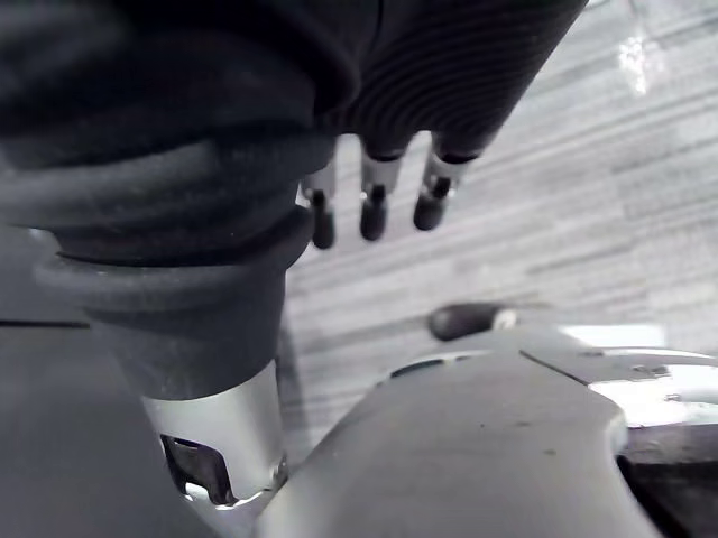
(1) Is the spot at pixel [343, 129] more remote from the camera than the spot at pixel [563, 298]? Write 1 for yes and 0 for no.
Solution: 0
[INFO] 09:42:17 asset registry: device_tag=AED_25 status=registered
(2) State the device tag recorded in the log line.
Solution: The device tag is AED_25.
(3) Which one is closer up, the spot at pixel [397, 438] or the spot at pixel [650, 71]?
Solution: The spot at pixel [397, 438].
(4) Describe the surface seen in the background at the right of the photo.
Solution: It is a light grey surface with a streaky, plank-like pattern.
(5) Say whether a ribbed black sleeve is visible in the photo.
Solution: Yes, it is.
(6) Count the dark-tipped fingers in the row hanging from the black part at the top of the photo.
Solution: Three
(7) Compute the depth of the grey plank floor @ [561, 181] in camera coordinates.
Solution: It's about 48.0 centimetres away.
